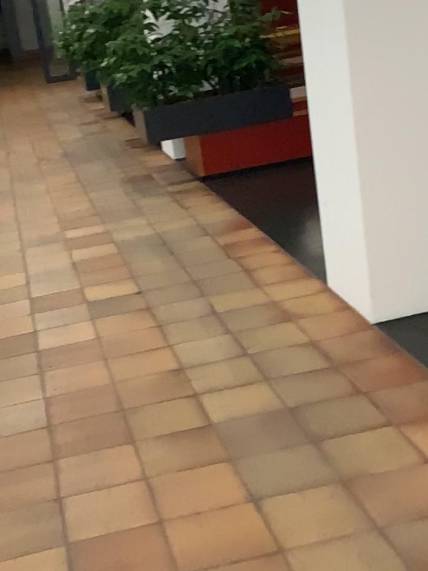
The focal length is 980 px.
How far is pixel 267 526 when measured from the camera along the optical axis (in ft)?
8.20

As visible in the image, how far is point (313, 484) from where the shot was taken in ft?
8.74

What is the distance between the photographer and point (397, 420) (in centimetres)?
296

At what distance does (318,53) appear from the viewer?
3.71 meters

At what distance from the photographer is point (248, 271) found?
14.6ft

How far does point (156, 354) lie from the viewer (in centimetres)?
369

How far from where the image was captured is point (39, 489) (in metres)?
2.82

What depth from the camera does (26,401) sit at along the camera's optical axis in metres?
3.44

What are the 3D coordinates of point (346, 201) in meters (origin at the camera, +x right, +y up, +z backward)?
(0.48, 0.31, -3.64)

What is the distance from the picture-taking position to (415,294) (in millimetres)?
3742
